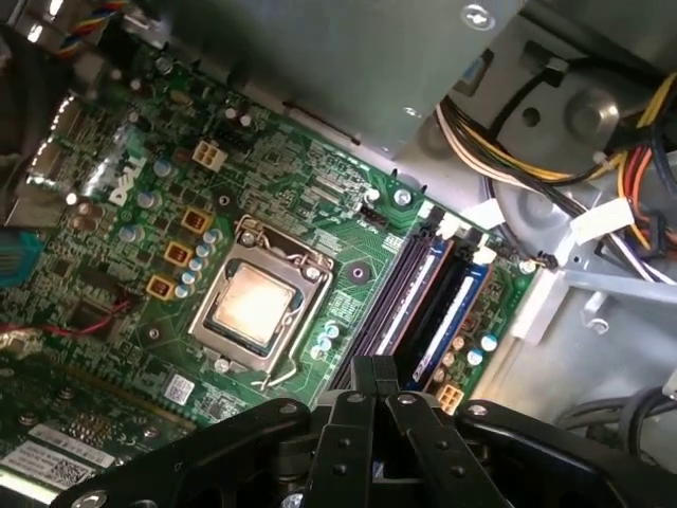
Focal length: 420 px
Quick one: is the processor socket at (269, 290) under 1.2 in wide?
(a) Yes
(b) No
(b)

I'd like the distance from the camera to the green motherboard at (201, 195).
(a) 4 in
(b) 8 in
(b)

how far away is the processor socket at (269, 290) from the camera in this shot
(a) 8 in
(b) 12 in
(a)

